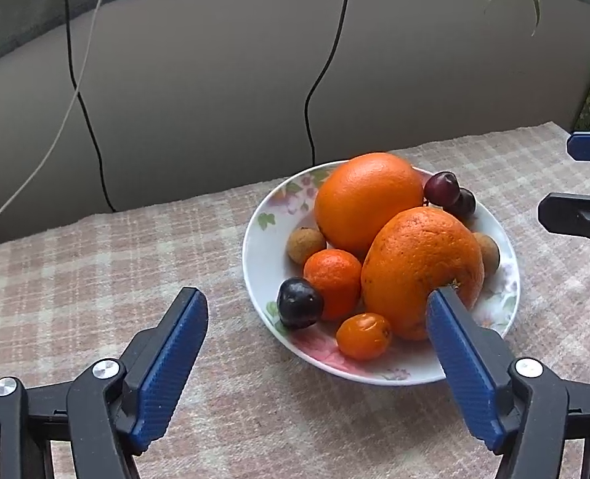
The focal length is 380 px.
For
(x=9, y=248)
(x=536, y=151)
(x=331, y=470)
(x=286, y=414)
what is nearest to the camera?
(x=331, y=470)

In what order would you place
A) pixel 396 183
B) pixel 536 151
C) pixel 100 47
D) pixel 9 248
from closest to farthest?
pixel 396 183 < pixel 9 248 < pixel 100 47 < pixel 536 151

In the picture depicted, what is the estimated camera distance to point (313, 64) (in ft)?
1.259

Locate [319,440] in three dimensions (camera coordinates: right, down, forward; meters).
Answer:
(0.011, 0.109, 0.184)

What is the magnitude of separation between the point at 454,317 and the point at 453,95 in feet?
1.611

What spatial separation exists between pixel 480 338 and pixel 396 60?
1.375 ft

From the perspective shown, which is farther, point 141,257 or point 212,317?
point 141,257

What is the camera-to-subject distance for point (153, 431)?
0.071 metres

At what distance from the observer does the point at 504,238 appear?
23.6 cm

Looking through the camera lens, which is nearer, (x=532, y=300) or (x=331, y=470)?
(x=331, y=470)

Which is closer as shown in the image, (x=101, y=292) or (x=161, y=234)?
(x=101, y=292)

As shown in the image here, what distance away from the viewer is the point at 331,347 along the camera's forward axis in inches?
7.75

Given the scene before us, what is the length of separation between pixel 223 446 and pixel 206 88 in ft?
1.067

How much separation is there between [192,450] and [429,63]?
1.605 ft

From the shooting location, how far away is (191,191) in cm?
43.9

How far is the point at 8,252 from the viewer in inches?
9.90

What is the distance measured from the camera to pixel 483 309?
212 mm

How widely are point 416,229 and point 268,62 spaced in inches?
10.69

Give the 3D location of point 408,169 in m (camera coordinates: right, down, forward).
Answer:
(0.073, -0.044, 0.232)

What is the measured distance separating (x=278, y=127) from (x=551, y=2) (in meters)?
0.500

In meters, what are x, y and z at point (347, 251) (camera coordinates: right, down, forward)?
(0.032, 0.008, 0.232)

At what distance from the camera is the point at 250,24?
33.1 cm

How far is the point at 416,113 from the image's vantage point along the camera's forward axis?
48.7 centimetres
